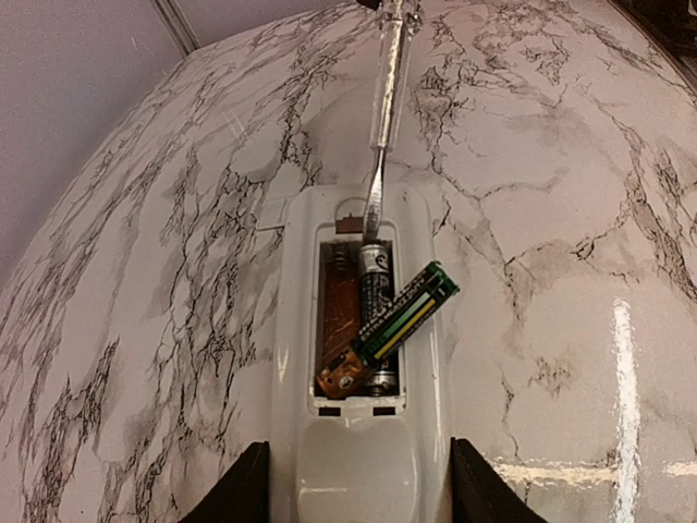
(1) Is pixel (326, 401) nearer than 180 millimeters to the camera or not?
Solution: yes
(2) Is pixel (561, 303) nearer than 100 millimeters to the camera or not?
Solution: no
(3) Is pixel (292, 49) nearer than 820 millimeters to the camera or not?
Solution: yes
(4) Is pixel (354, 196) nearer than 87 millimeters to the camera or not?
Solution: no
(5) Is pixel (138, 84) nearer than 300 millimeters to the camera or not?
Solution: no
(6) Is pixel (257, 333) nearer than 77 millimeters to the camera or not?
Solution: no
